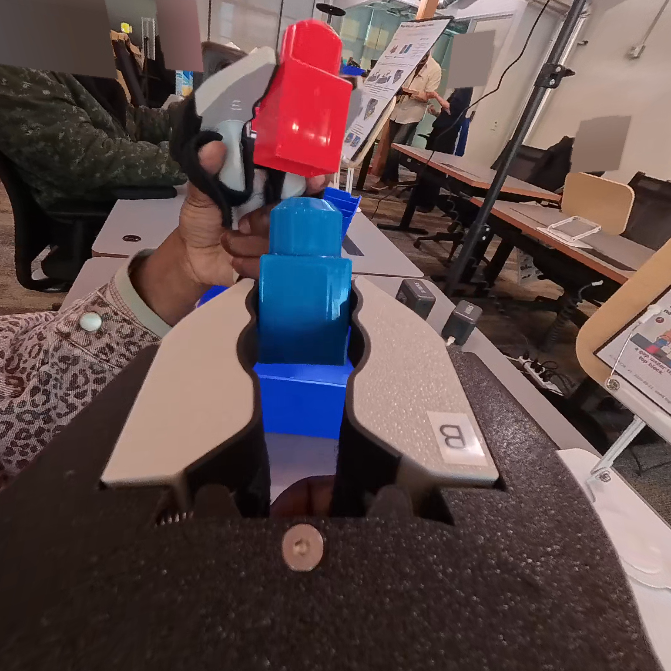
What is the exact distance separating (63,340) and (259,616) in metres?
0.318

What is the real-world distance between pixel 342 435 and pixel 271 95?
14.5 centimetres

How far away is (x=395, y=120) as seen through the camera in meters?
4.187

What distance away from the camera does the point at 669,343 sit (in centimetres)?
38.1

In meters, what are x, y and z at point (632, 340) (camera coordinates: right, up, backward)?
(0.316, -0.002, -0.407)

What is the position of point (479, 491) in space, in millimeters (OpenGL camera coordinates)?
(25, -27, -67)

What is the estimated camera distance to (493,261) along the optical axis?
2504 millimetres

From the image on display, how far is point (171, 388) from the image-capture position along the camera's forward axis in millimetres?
78

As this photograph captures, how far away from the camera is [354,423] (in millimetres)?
75

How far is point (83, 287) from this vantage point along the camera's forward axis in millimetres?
533

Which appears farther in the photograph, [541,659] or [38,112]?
[38,112]

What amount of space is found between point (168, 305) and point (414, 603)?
269 millimetres

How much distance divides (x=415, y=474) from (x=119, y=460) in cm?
5.5

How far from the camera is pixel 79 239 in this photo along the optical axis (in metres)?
0.886

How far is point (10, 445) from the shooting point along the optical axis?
285 mm

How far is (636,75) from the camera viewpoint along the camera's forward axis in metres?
4.009

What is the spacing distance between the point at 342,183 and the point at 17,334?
449.1 cm

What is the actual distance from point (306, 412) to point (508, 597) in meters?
0.365

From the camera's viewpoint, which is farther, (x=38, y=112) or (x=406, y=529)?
(x=38, y=112)

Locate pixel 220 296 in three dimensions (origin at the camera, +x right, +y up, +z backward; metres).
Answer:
(-0.038, 0.013, -0.110)
